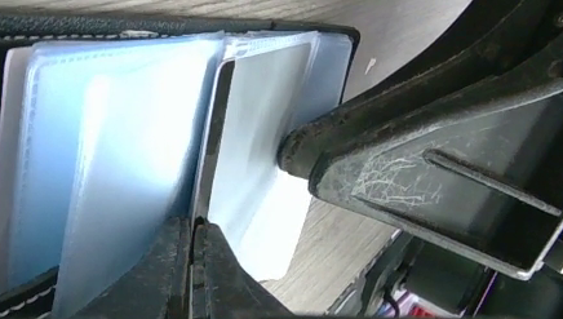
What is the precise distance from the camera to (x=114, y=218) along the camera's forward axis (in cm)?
12.1

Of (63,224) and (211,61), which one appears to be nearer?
(63,224)

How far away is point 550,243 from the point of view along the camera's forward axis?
7.33 inches

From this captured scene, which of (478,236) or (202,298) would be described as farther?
(478,236)

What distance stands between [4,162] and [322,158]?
93 millimetres

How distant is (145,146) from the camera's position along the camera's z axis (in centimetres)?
12.3

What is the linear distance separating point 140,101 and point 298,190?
10.6 cm

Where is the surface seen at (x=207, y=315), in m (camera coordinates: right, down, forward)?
(-0.011, 0.023, 0.081)

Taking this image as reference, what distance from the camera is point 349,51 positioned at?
0.208 m

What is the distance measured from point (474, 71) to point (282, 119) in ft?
0.220

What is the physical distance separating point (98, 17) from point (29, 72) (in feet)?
0.067

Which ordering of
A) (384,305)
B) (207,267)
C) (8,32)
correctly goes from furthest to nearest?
(384,305) → (207,267) → (8,32)

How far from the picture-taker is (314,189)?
0.531 feet

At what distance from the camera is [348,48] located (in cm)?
20.8

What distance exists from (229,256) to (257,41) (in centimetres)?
6.4

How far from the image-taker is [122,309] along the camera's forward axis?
0.083 meters

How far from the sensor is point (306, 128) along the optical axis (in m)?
0.182

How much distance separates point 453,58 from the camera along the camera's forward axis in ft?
0.647

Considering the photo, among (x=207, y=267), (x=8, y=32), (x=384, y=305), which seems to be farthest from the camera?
(x=384, y=305)

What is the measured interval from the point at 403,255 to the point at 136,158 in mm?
425

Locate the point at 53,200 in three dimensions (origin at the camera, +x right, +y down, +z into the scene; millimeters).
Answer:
(-44, 8, 104)

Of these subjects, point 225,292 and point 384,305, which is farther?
point 384,305

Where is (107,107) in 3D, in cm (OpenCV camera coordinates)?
(-3.5, -1.0, 10.8)
